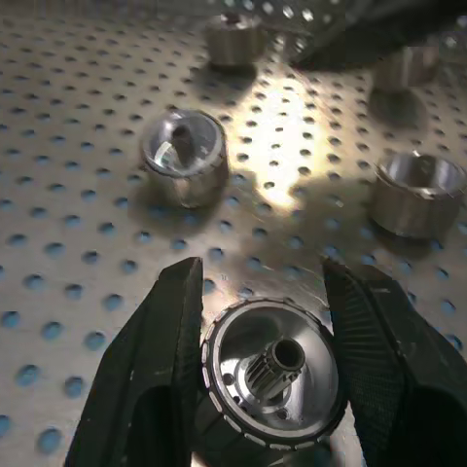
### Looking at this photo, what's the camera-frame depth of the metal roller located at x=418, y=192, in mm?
About 155 millimeters.

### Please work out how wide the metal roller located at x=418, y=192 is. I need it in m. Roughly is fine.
About 0.04 meters.

